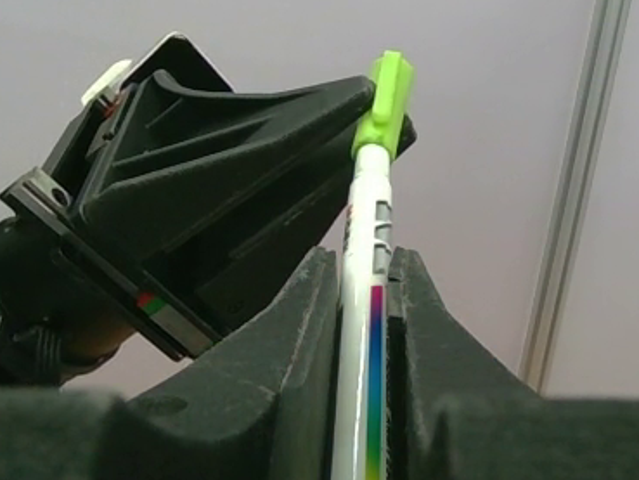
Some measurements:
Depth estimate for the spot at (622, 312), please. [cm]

Around 87.3 cm

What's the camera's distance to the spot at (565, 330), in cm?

Around 95.0 cm

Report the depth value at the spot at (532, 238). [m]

Around 0.929 m

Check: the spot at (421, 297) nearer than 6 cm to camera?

No

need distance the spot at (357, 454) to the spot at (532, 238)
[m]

Around 0.867 m

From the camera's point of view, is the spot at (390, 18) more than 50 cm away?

Yes

